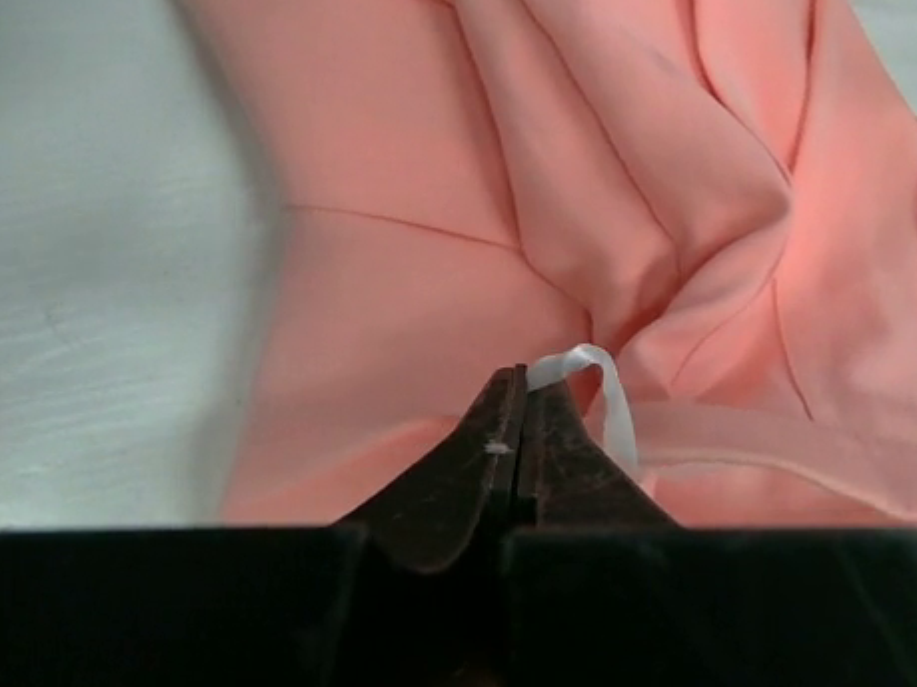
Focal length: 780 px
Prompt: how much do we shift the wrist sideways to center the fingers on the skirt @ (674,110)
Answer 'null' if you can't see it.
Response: right: 38 millimeters

